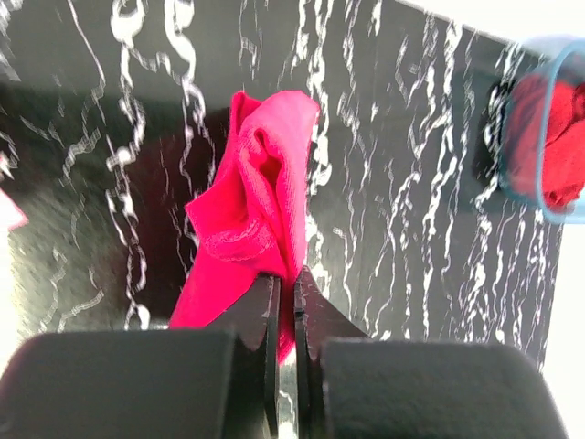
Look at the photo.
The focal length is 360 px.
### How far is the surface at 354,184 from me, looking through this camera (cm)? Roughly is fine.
~41 centimeters.

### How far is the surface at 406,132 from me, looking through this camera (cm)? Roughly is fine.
~44 centimeters.

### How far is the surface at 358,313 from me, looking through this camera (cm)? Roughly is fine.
~44 centimeters.

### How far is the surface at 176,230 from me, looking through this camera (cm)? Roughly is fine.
~31 centimeters.

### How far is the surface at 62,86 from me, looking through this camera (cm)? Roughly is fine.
~26 centimeters.

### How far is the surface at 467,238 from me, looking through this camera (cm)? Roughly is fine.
~53 centimeters.

